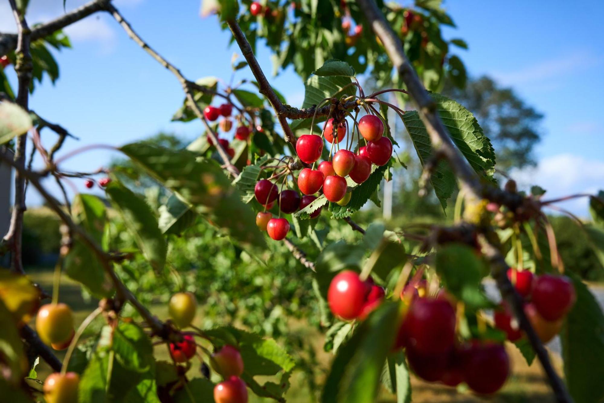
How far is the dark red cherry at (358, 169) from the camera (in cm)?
33.9
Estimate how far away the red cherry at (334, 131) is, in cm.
40.0
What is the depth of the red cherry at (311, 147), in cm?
35.0
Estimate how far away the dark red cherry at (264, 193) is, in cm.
40.5
